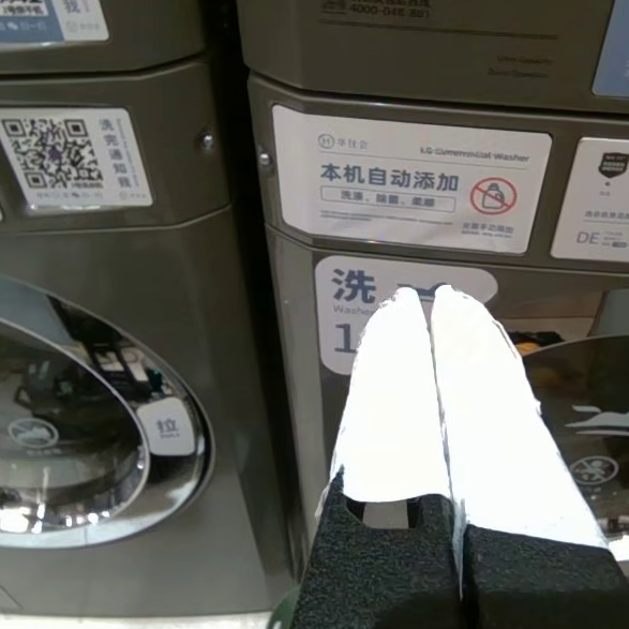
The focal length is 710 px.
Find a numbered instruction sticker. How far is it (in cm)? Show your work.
Pixel: (398, 182)
Edges: (279, 168), (538, 195)
Size in pixels = √((538 - 279)² + (195 - 168)²) = 260 px
Real size ≈ 18.8 cm
Distance = focal length · real size / size in pixels = 710 · 18.8 / 260 = 51.3 cm
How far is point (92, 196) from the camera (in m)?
0.554
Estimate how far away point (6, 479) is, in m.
0.877
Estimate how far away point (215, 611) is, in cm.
119.9
